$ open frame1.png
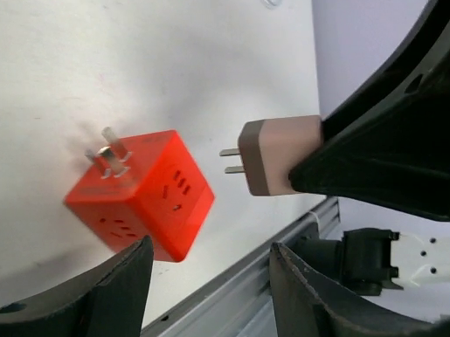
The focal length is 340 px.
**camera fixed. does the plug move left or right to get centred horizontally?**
right

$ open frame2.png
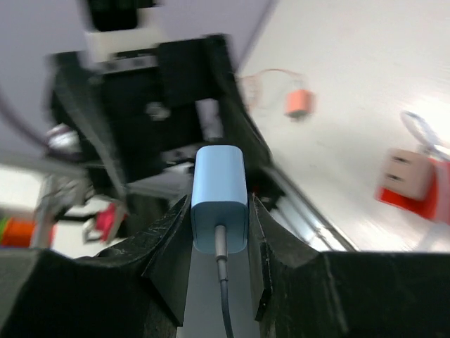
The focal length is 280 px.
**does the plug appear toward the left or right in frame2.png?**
right

